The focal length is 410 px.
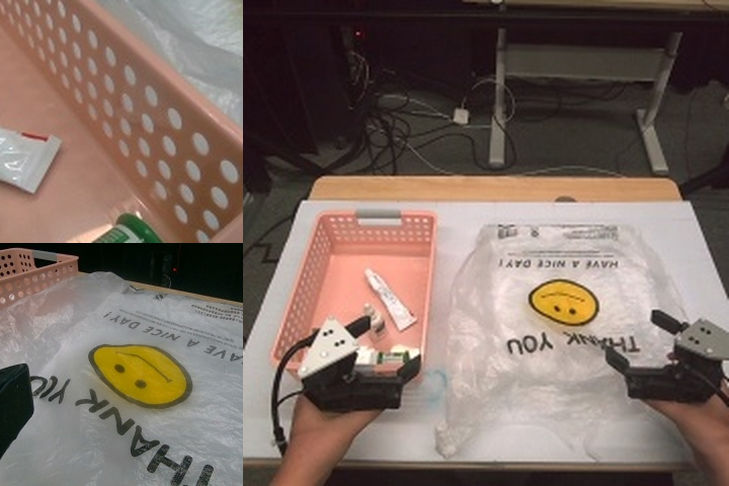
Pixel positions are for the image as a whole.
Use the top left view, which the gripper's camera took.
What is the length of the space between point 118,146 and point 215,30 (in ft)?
0.477

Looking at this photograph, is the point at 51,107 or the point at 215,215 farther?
the point at 51,107

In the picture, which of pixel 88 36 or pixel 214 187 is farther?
pixel 88 36

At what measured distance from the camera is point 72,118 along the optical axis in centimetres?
24.5

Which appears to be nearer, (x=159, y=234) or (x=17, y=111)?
(x=159, y=234)

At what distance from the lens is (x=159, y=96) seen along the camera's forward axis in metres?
0.159

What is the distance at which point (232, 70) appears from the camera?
276mm

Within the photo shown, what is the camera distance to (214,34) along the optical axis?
30.1cm

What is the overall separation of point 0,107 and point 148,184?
0.109 meters

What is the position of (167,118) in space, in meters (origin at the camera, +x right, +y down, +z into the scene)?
(0.019, -0.001, 0.161)

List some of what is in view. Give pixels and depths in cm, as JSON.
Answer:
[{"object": "pink perforated basket", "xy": [165, 128], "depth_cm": 16.4}, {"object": "white tube", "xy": [14, 156], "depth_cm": 21.8}]

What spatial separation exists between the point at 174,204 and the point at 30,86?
130mm

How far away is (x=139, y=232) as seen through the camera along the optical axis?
0.518ft

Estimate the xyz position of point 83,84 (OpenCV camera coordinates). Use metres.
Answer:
(-0.020, -0.020, 0.218)

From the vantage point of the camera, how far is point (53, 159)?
225mm

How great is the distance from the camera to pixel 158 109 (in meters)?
0.164

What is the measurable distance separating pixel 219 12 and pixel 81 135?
162 millimetres

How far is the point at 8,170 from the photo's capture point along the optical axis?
0.214 m
